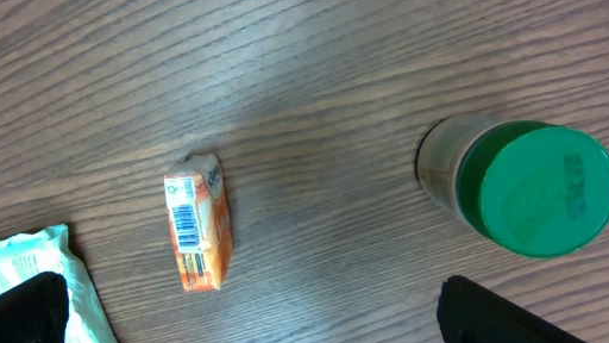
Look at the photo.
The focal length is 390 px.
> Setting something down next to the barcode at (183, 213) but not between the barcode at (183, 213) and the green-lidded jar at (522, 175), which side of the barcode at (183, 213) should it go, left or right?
left
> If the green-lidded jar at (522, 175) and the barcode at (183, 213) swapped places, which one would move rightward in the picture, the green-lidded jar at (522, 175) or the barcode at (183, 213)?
the barcode
